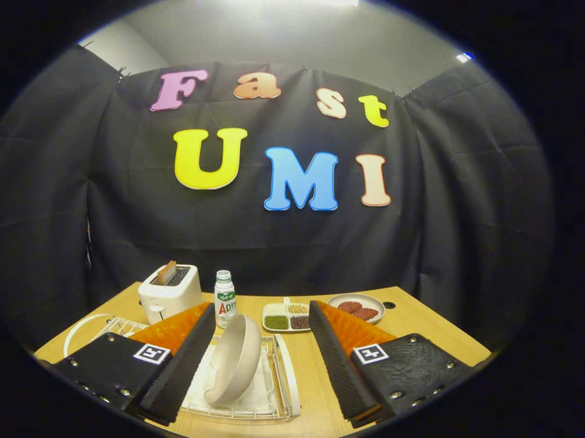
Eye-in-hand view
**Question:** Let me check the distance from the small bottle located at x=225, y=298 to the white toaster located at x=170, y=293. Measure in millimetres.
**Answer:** Best guess: 115 millimetres.

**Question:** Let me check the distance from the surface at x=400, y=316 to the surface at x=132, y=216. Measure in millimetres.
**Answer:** Best guess: 1036 millimetres.

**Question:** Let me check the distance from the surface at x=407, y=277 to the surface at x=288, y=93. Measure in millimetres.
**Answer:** Best guess: 1227 millimetres.

